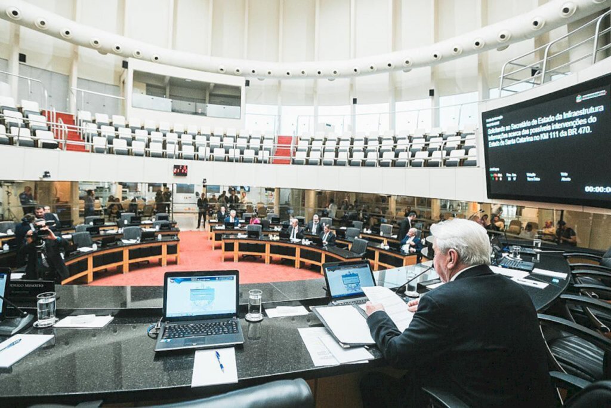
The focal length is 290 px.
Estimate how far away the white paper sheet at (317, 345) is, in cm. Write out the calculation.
Endpoints: (309, 327), (327, 366)
Physical span ≈ 25.3 cm
Apparent span = √((327 − 309)² + (366 − 327)²) = 43 px
Distance = focal length × physical span / apparent span = 290 × 25.3 / 43 = 170.6 cm
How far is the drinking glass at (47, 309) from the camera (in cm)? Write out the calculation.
Endpoints: (46, 292), (46, 327)
Physical span ≈ 23.5 cm
Apparent span = 327 − 292 = 35 px
Distance = focal length × physical span / apparent span = 290 × 23.5 / 35 = 194.7 cm
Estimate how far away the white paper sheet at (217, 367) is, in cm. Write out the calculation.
Endpoints: (192, 369), (237, 369)
Physical span ≈ 22.6 cm
Apparent span = 237 − 192 = 45 px
Distance = focal length × physical span / apparent span = 290 × 22.6 / 45 = 145.6 cm
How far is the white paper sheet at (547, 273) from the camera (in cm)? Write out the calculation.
Endpoints: (532, 270), (567, 276)
Physical span ≈ 40.2 cm
Apparent span = √((567 − 532)² + (276 − 270)²) = 36 px
Distance = focal length × physical span / apparent span = 290 × 40.2 / 36 = 323.8 cm
